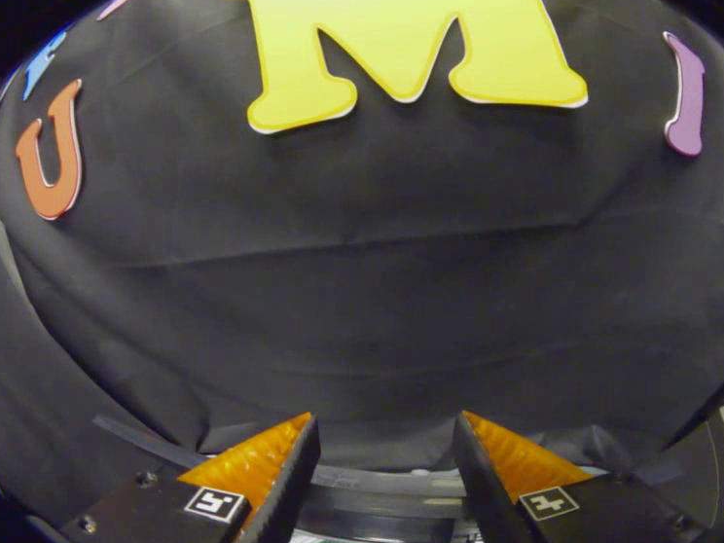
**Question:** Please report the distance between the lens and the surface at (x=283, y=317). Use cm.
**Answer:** About 48.7 cm from the camera.

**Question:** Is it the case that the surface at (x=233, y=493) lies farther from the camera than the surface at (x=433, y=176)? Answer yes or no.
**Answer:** No.

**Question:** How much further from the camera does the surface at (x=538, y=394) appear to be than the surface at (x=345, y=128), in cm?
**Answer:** 25.5 cm.

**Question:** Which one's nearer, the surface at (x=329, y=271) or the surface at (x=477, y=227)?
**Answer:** The surface at (x=477, y=227), by the look of it.

